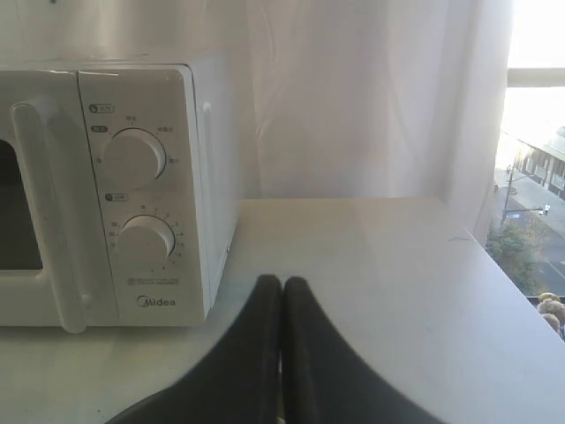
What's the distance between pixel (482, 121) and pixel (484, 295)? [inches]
Roughly 13.7 inches in a straight line.
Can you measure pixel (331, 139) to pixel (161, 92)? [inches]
Roughly 17.9 inches in a straight line.
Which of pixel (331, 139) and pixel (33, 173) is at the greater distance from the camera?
Pixel (331, 139) sits farther back.
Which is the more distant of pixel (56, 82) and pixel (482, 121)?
Pixel (482, 121) is farther.
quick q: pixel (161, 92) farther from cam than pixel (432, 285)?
No.
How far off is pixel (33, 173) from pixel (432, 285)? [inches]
Around 16.9 inches.
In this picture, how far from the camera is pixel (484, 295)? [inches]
Close to 19.6 inches.
